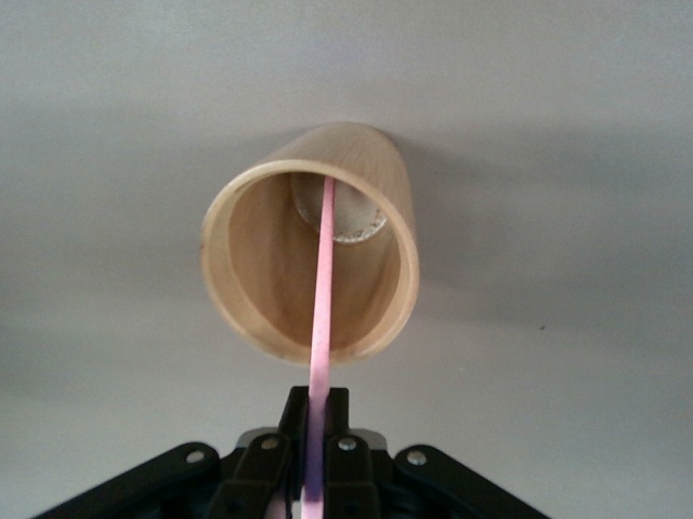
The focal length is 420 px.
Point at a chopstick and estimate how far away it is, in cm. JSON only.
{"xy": [323, 293], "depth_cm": 17.3}
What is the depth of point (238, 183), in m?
0.138
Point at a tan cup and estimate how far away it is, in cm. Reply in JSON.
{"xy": [261, 271], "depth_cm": 18.7}
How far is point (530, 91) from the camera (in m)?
0.231
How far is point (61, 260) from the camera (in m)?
0.309
